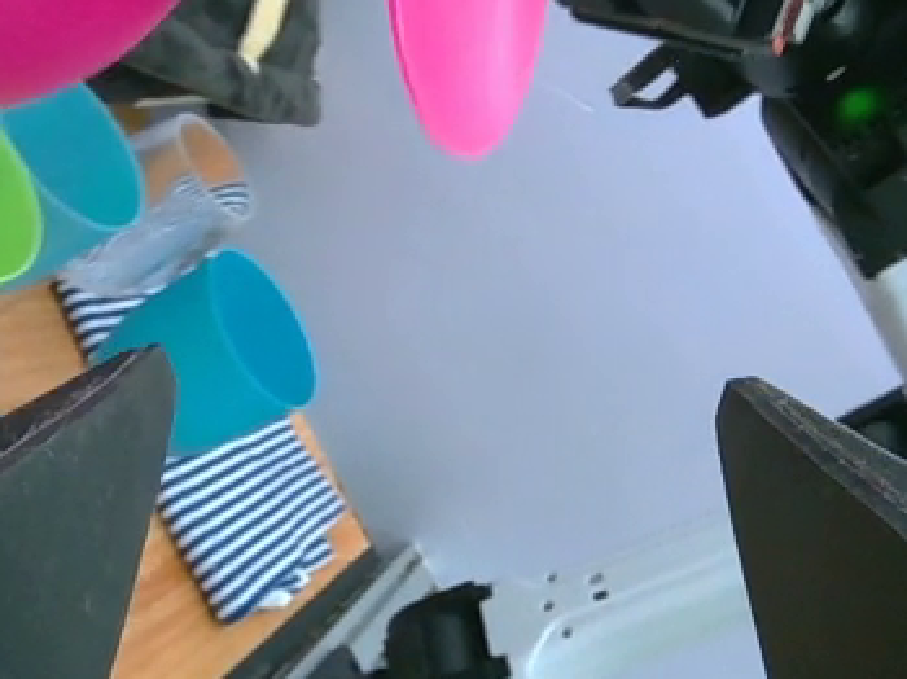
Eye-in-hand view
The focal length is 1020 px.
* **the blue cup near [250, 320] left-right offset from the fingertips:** 99 mm to the left
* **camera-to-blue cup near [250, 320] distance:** 493 mm
